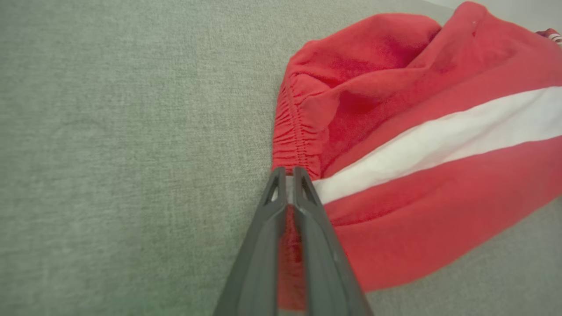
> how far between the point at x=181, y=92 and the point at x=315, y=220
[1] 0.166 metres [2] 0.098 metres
[2]
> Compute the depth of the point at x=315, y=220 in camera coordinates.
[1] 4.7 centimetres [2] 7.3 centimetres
[2]
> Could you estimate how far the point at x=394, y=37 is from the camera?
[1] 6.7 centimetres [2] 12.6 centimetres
[2]
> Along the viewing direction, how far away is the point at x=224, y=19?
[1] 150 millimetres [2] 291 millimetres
[1]
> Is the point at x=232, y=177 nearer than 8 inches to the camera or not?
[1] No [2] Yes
[2]
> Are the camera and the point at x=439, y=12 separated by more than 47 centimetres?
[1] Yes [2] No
[2]
